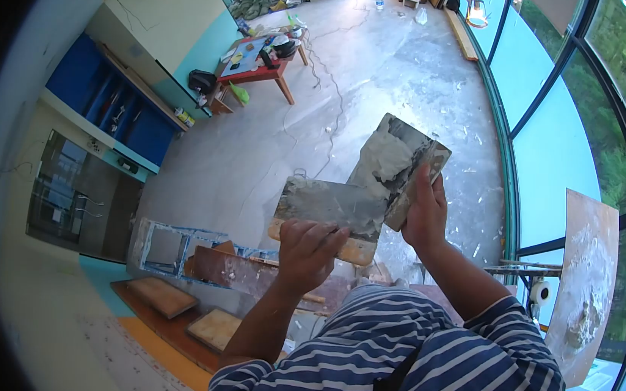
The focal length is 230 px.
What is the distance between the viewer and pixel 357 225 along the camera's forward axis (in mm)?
347

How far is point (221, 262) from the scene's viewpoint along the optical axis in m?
1.550

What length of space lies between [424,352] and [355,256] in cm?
16.7

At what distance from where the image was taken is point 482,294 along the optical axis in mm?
283

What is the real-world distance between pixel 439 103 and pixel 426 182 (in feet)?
9.000

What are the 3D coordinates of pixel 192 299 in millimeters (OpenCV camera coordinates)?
(-1581, 1320, 2488)

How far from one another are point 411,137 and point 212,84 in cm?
313.1

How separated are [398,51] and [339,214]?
338.1 centimetres

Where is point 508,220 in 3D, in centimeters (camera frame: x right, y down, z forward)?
(191.6, 24.6, 167.8)

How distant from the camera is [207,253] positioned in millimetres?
1589

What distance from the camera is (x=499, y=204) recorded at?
1.827 m

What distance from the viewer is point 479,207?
1.897 meters

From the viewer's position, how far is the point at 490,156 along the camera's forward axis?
199.1 cm

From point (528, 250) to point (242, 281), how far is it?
2.575 m

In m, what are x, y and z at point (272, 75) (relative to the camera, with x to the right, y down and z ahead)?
(-0.487, -1.345, 2.352)

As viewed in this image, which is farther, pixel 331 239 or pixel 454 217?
pixel 454 217

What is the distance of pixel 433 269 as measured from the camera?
0.317 meters

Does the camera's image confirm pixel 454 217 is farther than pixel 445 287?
Yes

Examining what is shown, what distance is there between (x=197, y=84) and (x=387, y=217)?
314.8 cm

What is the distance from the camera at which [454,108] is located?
7.537 ft
